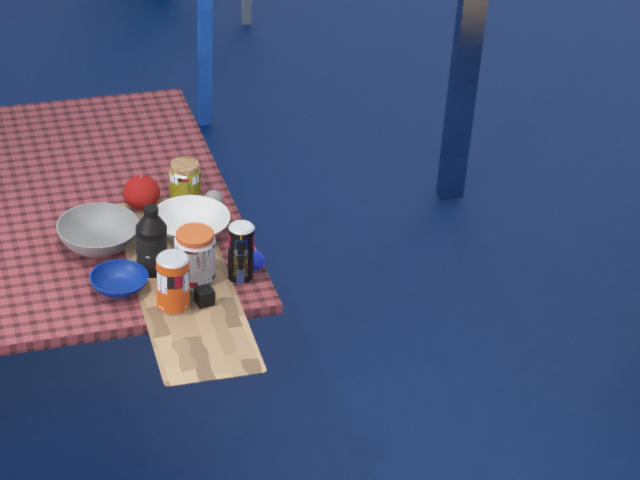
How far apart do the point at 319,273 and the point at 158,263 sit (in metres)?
1.319

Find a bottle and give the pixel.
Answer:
(150,238)

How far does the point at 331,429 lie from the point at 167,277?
0.893 meters

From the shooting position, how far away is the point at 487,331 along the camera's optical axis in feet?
12.740

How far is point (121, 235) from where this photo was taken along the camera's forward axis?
3.057 meters

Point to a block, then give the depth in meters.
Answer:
(204, 296), 2.856 meters

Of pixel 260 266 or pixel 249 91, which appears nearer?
pixel 260 266

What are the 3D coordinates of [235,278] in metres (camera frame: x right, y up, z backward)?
(-0.176, -0.080, -2.934)

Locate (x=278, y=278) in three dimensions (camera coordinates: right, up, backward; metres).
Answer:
(-0.119, -0.111, -4.039)

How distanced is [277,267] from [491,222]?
2.340 feet

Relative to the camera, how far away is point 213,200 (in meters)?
3.137

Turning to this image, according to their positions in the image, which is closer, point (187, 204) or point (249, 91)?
point (187, 204)

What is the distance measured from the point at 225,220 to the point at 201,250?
22.8 cm

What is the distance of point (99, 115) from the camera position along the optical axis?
3.507 meters

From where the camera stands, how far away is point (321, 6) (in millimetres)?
5565

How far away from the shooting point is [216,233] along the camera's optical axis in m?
3.033

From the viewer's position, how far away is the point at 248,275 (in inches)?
115.57

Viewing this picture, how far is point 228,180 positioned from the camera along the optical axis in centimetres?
446.2

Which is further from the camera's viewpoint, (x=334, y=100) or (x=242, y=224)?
(x=334, y=100)
